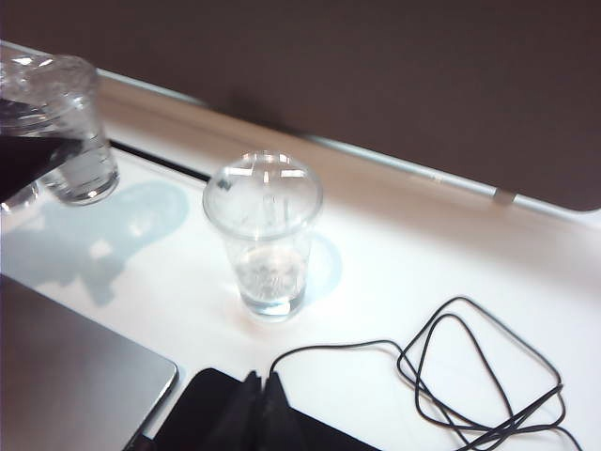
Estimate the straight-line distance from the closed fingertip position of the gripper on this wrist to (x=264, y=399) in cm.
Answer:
28.6

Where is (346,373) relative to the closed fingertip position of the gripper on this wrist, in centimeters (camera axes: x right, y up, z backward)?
(4.5, -9.8, -29.2)

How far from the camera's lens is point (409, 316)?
42.6cm

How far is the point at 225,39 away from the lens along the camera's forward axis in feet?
1.785

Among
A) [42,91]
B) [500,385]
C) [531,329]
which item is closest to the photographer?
[42,91]

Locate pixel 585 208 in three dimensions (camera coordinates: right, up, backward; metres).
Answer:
(0.310, 0.018, -0.475)

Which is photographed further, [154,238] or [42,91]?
[154,238]

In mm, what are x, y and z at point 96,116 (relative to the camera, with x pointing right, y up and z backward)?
(-161, 82, -329)

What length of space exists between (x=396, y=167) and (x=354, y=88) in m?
0.130

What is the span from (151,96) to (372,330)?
53.3 cm

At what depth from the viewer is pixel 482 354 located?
1.304 ft

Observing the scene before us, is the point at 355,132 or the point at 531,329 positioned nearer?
the point at 531,329

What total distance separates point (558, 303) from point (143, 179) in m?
0.509

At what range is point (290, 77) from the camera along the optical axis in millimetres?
538

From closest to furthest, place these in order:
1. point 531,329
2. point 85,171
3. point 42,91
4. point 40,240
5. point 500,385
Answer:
1. point 42,91
2. point 85,171
3. point 500,385
4. point 531,329
5. point 40,240

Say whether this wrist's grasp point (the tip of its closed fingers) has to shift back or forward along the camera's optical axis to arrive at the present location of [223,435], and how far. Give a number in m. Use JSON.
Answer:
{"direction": "back", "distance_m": 0.018}

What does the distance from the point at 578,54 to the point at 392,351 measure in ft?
1.015

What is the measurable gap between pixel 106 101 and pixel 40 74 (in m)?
0.387

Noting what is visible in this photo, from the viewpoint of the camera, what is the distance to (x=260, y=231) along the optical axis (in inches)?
12.33

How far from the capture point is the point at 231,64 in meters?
0.569

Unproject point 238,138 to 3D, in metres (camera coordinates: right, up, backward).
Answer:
(-0.098, 0.126, -0.627)

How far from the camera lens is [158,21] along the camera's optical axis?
1.888 feet

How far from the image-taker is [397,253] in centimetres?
48.1

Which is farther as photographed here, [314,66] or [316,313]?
[314,66]

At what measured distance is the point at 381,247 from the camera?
19.15 inches

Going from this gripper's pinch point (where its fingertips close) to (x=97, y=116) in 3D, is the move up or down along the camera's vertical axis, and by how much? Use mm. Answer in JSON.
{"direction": "up", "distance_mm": 120}
